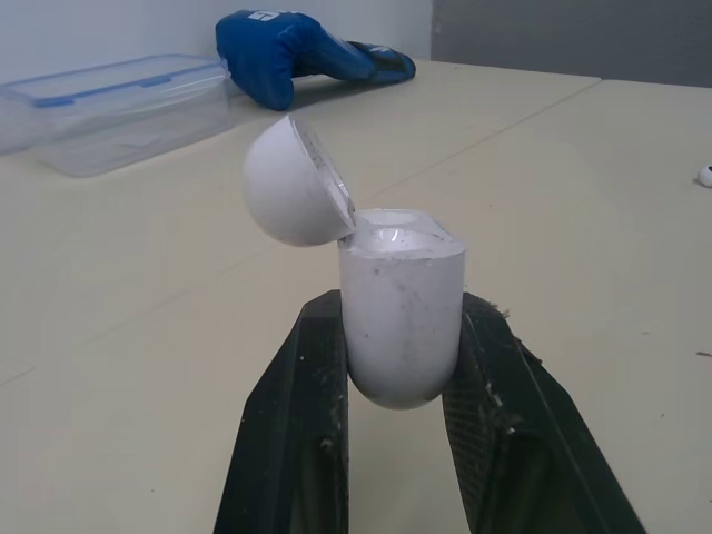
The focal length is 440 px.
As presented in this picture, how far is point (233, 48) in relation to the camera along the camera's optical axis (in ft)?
1.91

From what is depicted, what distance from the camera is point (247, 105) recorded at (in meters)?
0.62

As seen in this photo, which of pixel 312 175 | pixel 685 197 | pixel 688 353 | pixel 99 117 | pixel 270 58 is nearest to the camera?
pixel 312 175

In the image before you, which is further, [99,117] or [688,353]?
[99,117]

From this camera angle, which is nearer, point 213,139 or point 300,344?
point 300,344

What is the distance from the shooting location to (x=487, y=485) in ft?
0.21

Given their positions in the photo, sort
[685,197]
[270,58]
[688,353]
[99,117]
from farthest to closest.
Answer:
[270,58] → [99,117] → [685,197] → [688,353]

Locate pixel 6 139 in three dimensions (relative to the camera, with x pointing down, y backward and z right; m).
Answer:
(-0.146, -0.495, -0.405)

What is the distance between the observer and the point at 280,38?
1.756 ft

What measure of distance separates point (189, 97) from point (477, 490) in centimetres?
51.3

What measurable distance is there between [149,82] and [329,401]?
0.48 meters

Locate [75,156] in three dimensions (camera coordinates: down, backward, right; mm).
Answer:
(-108, -424, -278)

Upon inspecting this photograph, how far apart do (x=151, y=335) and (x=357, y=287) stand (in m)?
0.20

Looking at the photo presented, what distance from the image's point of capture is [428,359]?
0.07 m

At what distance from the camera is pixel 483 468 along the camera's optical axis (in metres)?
0.06

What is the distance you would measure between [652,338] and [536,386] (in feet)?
0.60

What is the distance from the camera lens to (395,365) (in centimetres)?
7.0

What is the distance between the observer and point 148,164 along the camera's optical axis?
44.7 centimetres

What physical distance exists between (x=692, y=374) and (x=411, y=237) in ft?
0.62

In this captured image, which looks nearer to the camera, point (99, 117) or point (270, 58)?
point (99, 117)

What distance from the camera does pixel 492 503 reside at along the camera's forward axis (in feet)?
0.21

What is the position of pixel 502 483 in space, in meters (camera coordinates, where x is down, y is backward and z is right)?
(0.031, -0.062, 0.021)

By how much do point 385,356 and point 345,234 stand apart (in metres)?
0.02
